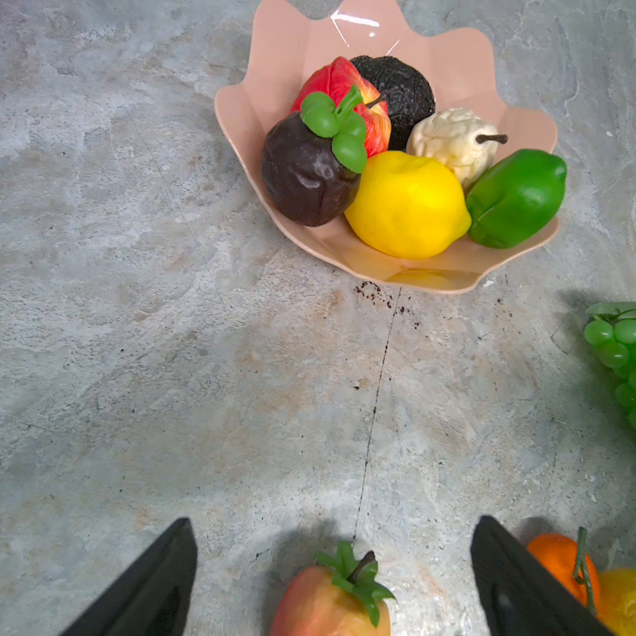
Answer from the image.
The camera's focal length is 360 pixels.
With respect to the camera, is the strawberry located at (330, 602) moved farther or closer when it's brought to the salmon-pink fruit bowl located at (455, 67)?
farther

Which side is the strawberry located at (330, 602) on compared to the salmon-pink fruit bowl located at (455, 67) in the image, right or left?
left

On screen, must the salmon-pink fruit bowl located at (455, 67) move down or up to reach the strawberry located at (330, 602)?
down

